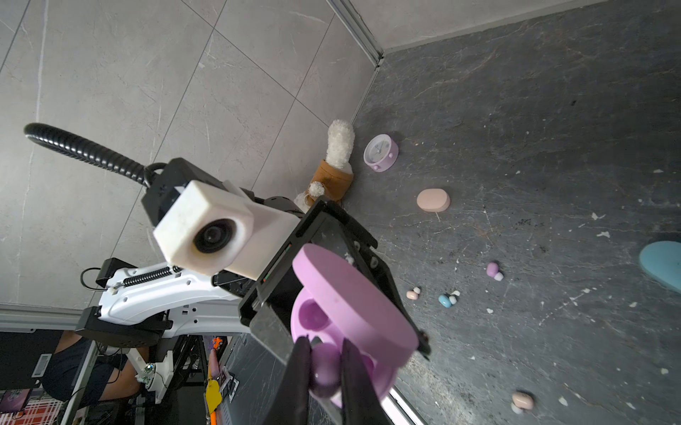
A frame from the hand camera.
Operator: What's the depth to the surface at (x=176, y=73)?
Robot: About 55.6 cm.
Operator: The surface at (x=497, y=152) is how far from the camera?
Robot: About 43.4 cm.
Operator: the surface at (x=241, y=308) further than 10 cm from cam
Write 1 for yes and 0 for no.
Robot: 1
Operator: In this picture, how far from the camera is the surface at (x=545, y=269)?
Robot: Around 33.9 cm.
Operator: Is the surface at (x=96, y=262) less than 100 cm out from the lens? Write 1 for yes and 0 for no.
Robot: 1
